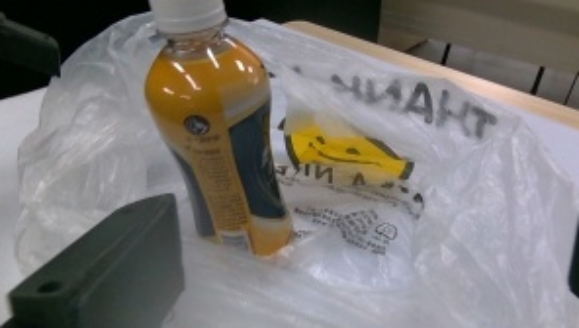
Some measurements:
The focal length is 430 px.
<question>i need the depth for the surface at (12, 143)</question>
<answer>444 millimetres</answer>
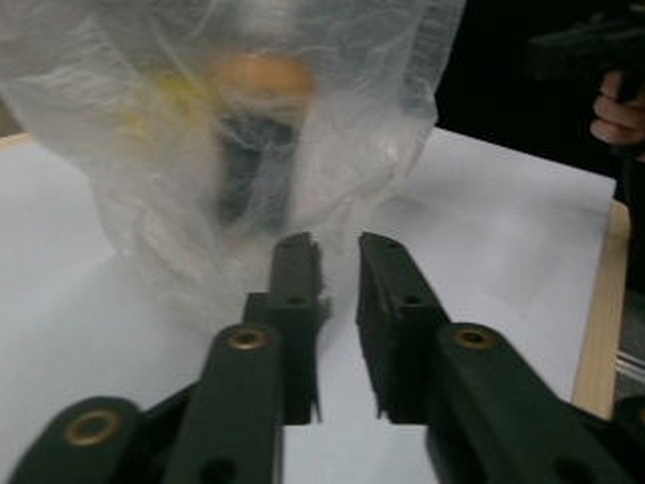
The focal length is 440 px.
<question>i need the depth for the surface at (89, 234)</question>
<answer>310 millimetres</answer>
